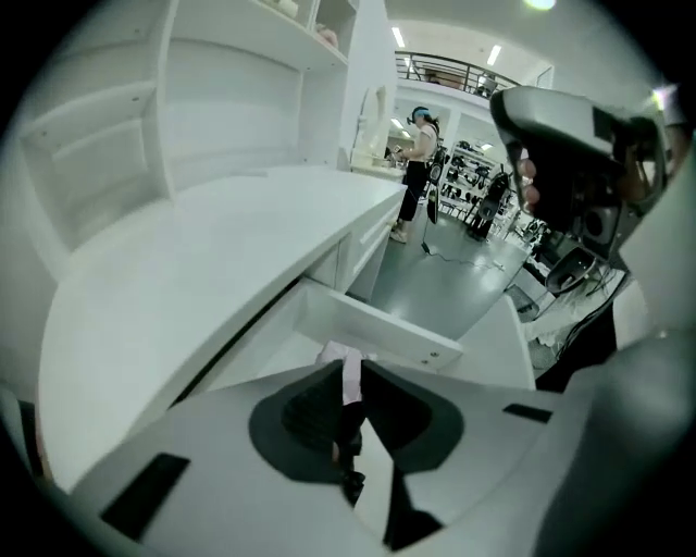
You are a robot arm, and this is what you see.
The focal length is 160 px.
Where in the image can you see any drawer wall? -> (x=382, y=333)
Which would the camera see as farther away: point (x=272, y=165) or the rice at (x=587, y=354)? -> Can't see any rice
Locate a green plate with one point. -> Not visible
